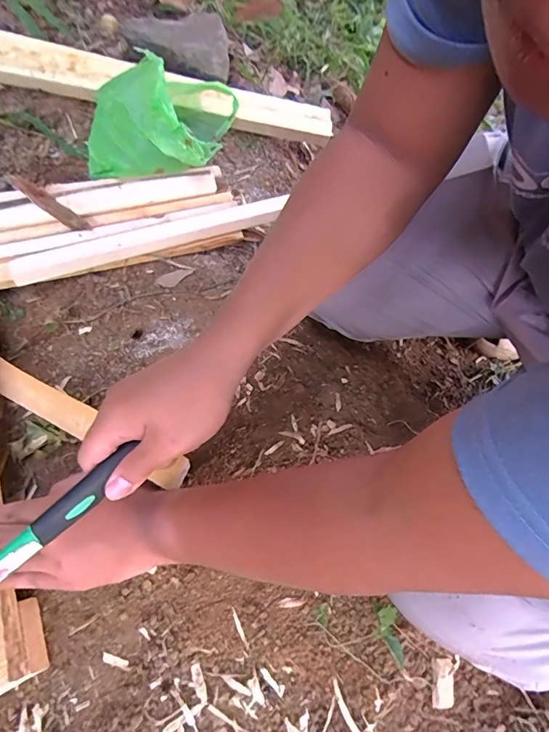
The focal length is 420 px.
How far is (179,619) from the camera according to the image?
39.3 cm

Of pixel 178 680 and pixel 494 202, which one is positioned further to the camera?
pixel 494 202

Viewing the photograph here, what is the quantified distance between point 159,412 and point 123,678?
26.1 centimetres

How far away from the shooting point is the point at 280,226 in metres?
0.356

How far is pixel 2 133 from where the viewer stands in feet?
2.119

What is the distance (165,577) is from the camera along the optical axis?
404mm

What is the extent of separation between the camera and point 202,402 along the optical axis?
30.1 centimetres

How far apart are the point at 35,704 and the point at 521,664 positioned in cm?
41.4

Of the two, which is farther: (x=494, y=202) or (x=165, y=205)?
(x=165, y=205)

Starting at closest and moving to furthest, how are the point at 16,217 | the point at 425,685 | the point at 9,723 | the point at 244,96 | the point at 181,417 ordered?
the point at 181,417 → the point at 9,723 → the point at 425,685 → the point at 16,217 → the point at 244,96

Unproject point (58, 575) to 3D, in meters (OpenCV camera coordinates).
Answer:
(-0.182, 0.177, 0.353)

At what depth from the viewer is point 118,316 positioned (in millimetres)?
531

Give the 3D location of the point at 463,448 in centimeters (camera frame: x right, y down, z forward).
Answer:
(8.6, 3.7, 18.9)

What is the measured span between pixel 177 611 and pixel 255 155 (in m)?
0.690

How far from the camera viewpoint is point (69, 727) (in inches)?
13.83

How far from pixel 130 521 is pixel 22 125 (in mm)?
632

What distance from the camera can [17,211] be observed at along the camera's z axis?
0.537 metres

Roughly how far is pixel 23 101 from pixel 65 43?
142mm

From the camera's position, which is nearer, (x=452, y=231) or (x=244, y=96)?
(x=452, y=231)

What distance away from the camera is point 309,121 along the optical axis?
721mm

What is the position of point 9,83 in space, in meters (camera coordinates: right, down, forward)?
(-0.414, -0.440, 0.653)

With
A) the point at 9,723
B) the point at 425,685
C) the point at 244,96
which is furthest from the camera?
the point at 244,96

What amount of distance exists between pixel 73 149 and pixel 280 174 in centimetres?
33.5
